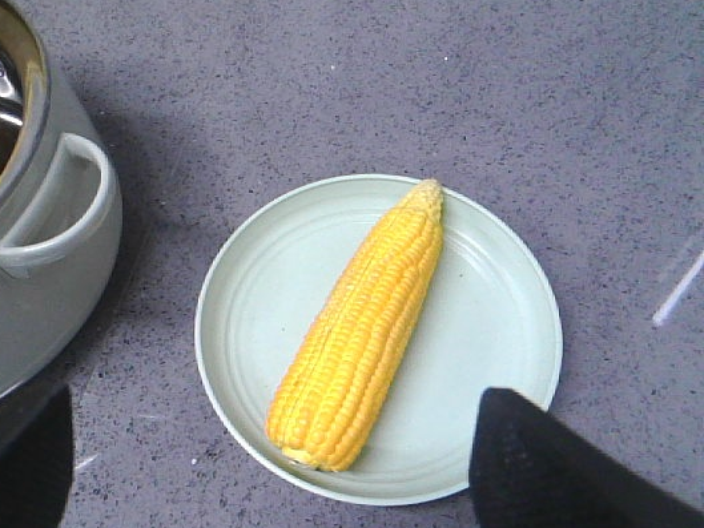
(1) Would the bright yellow husked corn cob at (336,383) make it through a 8.2 cm-wide passage? (yes/no)
Solution: Yes.
